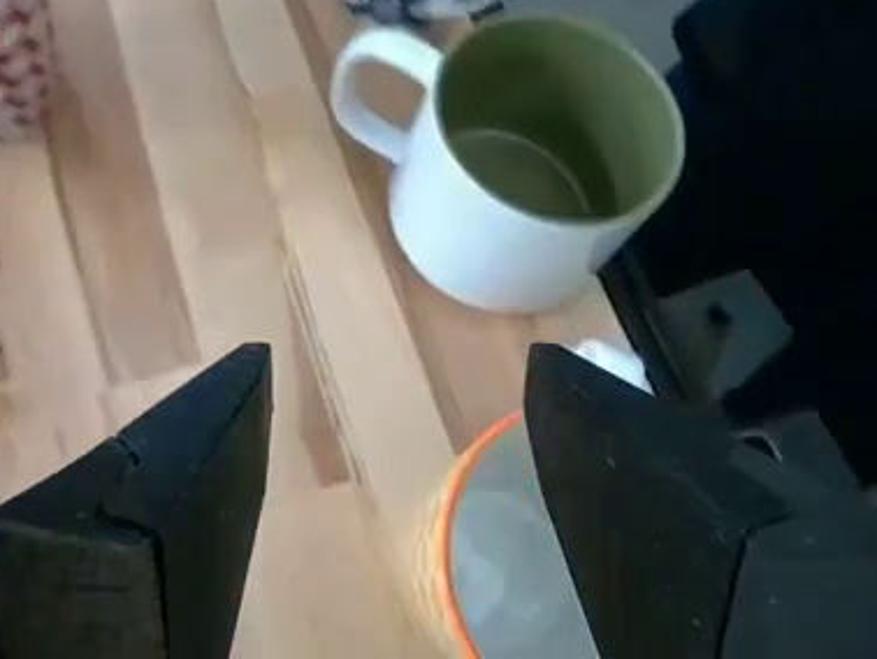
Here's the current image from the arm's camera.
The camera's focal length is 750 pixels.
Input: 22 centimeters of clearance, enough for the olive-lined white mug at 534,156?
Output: yep
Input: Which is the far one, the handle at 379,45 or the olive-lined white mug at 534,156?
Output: olive-lined white mug
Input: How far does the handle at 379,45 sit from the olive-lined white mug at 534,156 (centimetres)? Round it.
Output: 11
